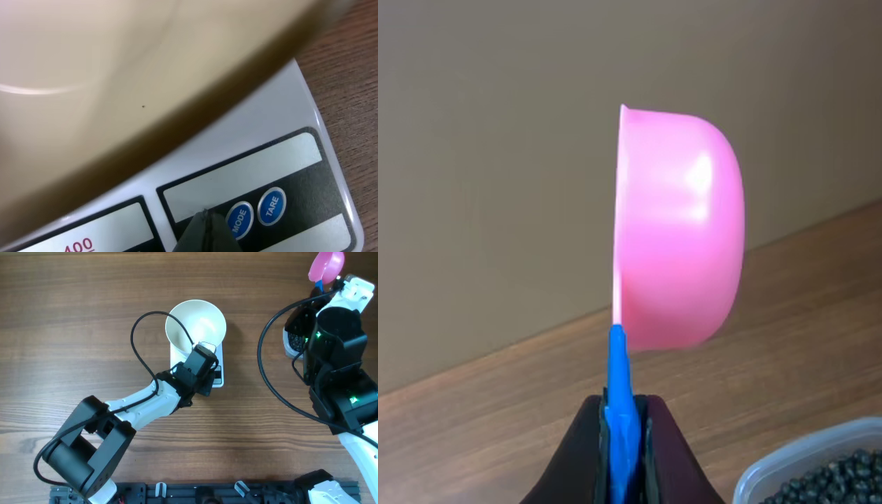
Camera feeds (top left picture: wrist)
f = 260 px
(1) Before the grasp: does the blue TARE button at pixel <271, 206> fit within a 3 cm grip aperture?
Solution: yep
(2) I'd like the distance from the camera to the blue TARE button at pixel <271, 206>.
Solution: 10.1 cm
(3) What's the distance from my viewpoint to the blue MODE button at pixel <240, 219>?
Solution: 10.0 cm
